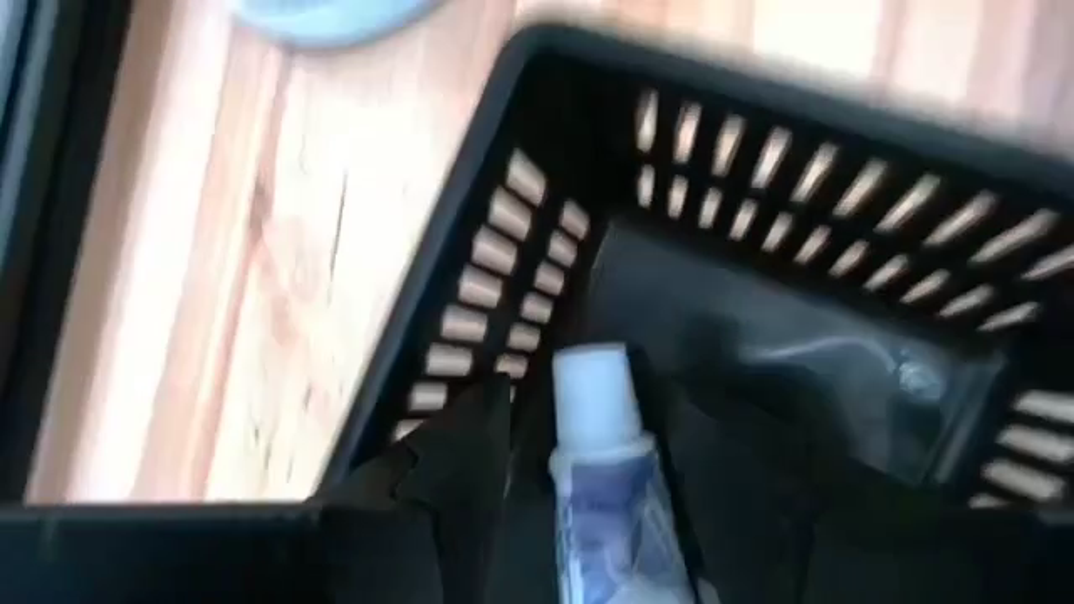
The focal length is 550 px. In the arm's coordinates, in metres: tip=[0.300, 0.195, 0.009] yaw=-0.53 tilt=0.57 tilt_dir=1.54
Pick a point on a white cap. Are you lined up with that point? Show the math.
White cap: pixel (598, 420)
Going straight down, the gripper lands at: (591, 401)
Gap right in the image ≈ 0.002 m
Gap up in the image ≈ -0.003 m
Image right, in the arm's axes = (cos(yaw), sin(yaw)) = (cos(-0.53), sin(-0.53)) = (0.863, -0.506)
Image up, in the arm's axes = (-sin(yaw), cos(yaw)) = (0.506, 0.863)
Move = gap right * image right + gap up * image up = 0.002 * (0.863, -0.506) + (-0.003) * (0.506, 0.863) = (0.000, -0.004) m
Target = tip + move = (0.300, 0.195) + (0.000, -0.004) = (0.300, 0.191) m
Distance to move = sqrt(0.000^2 + (-0.004)^2) = 0.004 m
Lined up (within 0.02 m)? 0.004 < 0.02, so yes
